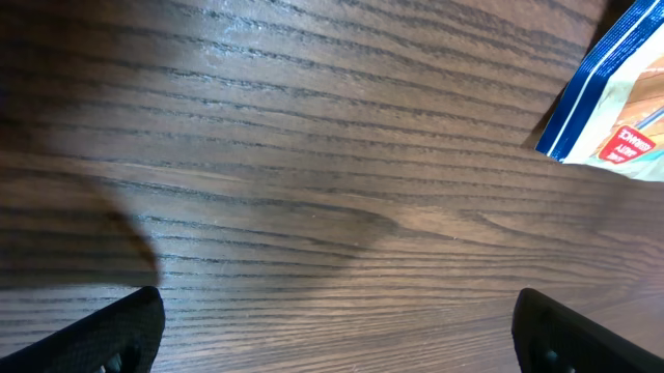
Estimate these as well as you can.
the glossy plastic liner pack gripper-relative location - right: 12 centimetres, up: 3 centimetres, forward: 7 centimetres
